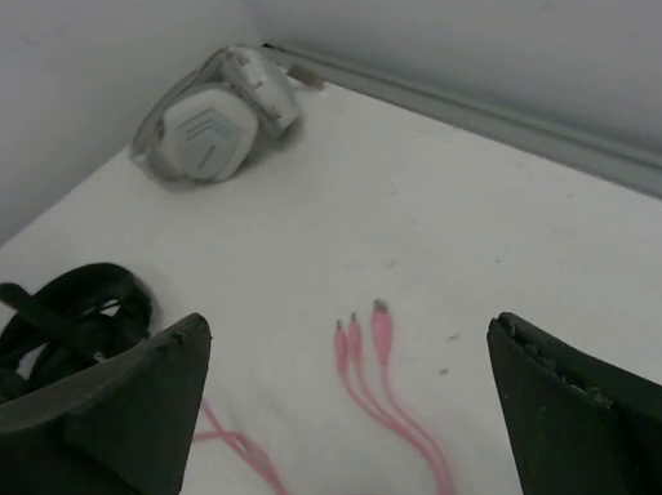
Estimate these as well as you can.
[request] How much lateral travel brings the tool tip in line with the black headphones at (49, 311) in mm? Tell me briefly.
[reply] About 219 millimetres left.
[request] what depth is the black headphones at (49, 311) at
(Unit: mm) Tell me briefly.
[reply] I'd say 364 millimetres.
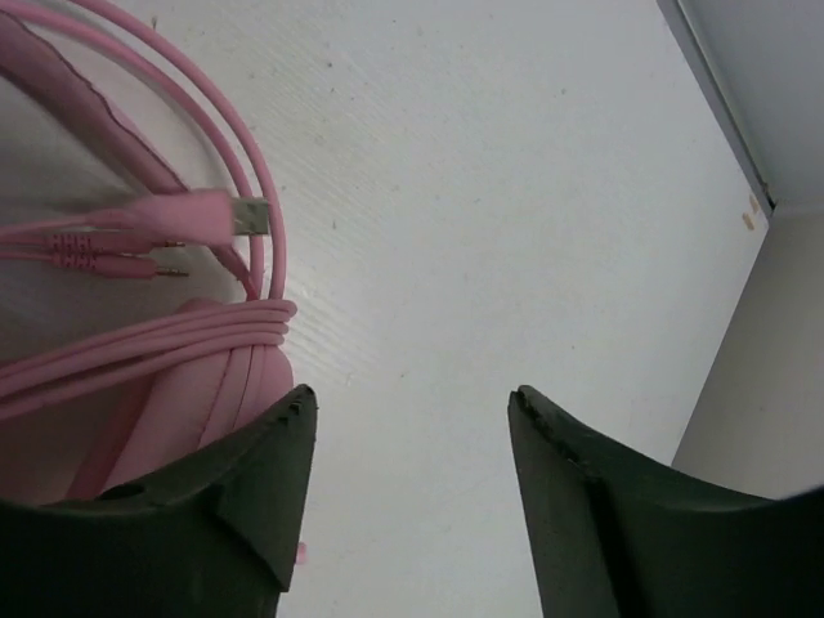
[request] How much lateral travel brings the tool tip in line with the earcup at (173, 412) in mm? Tell me briefly.
[reply] About 72 millimetres left.
[request] what depth is the earcup at (173, 412) at
(Unit: mm) Tell me briefly.
[reply] I'd say 151 millimetres.
